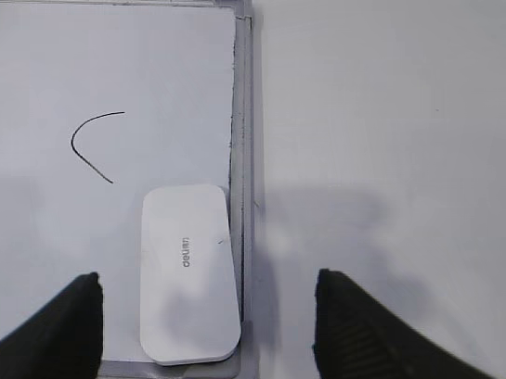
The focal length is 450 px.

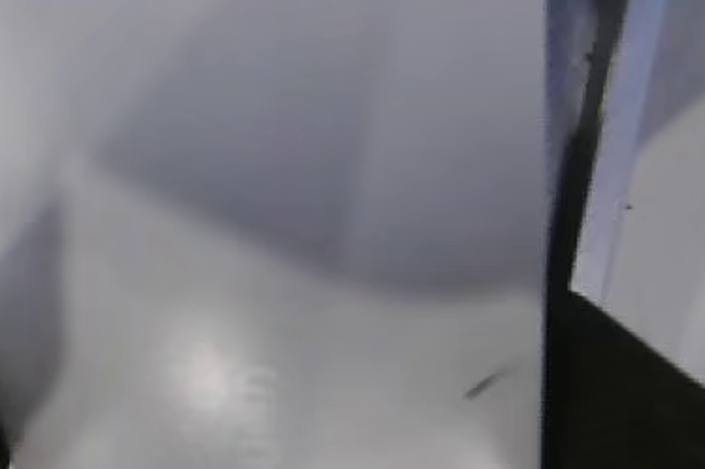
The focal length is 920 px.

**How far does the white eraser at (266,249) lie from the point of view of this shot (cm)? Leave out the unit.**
10.2

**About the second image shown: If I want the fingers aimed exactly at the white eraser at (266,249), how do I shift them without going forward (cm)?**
right by 0.0, then up by 2.2

